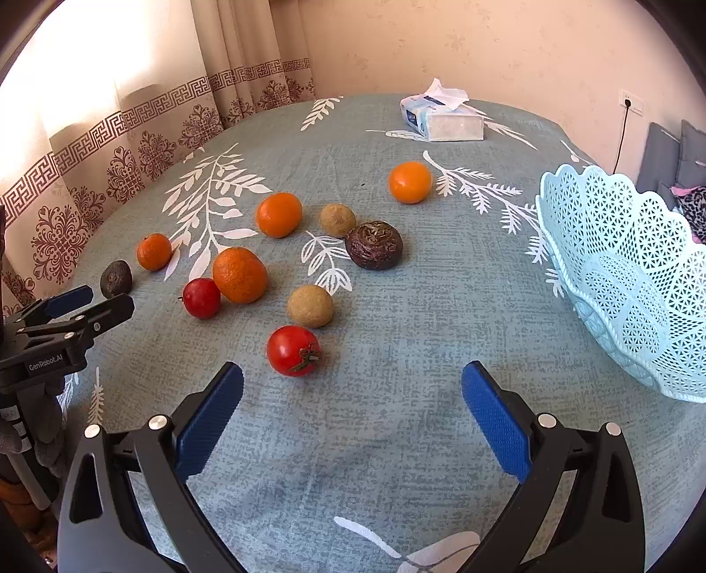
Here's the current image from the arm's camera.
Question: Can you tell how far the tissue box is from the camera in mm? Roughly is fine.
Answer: 302 mm

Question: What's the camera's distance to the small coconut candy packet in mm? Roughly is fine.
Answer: I can't answer that: there isn't a small coconut candy packet in the photo.

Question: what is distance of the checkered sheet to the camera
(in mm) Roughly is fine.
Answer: I can't tell, because I don't see any checkered sheet.

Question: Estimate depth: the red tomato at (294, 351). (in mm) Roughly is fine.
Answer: 125 mm

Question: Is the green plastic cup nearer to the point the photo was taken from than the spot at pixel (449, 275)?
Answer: I don't see any green plastic cup in this image.

